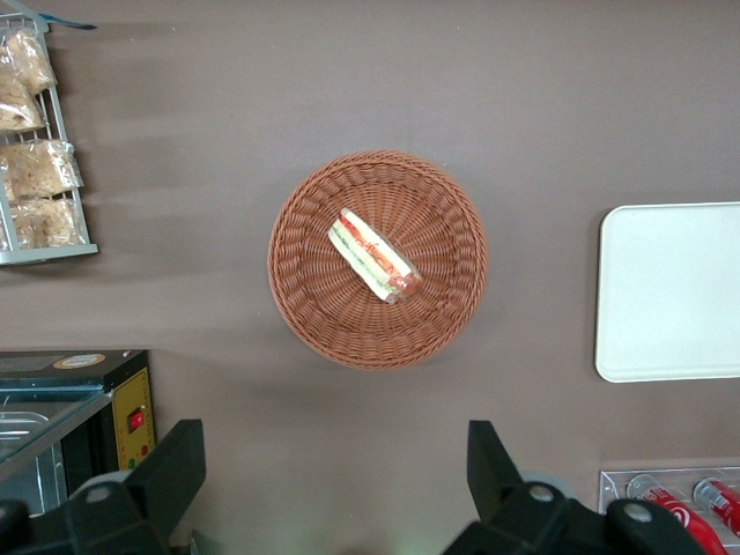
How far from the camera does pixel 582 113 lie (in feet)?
2.001

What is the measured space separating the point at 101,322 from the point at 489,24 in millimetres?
678

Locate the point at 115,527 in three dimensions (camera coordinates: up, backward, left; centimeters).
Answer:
(-4.7, -8.7, 5.0)

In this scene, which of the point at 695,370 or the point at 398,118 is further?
the point at 695,370

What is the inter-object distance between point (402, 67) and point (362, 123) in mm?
90

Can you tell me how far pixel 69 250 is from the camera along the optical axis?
562 mm

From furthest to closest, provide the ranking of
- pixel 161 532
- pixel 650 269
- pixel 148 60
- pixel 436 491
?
pixel 436 491 → pixel 650 269 → pixel 148 60 → pixel 161 532

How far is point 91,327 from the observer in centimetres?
64.2

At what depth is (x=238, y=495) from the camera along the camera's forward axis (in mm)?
681

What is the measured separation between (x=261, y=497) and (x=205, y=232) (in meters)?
0.407

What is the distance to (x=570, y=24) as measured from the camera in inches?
23.35

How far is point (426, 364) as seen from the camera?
0.657 m

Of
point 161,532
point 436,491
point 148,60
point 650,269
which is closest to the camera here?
point 161,532

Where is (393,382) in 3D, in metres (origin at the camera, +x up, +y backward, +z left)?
(-0.144, -0.658, -0.030)

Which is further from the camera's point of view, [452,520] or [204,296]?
[452,520]

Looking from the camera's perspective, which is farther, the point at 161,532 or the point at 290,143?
the point at 290,143

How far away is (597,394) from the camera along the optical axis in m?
0.674

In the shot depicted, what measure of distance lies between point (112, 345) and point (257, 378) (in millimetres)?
213

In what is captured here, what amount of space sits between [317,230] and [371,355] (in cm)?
18.3

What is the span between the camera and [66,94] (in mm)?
589

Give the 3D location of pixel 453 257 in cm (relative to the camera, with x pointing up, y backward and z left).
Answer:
(3.6, -60.8, -10.9)

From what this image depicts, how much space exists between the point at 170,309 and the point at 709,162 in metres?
0.789

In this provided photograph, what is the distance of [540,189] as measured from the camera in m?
0.626
